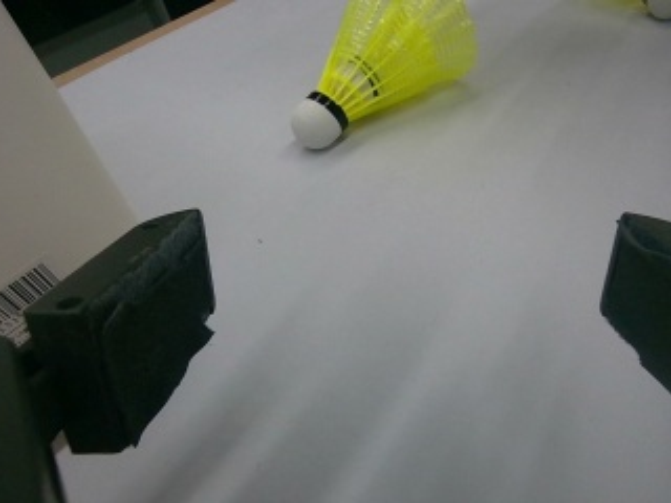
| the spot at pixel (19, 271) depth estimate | 13.1 centimetres |
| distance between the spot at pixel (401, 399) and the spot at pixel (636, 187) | 13.7 centimetres |
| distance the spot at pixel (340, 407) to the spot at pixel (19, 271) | 9.7 centimetres |
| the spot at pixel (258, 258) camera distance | 19.5 centimetres |
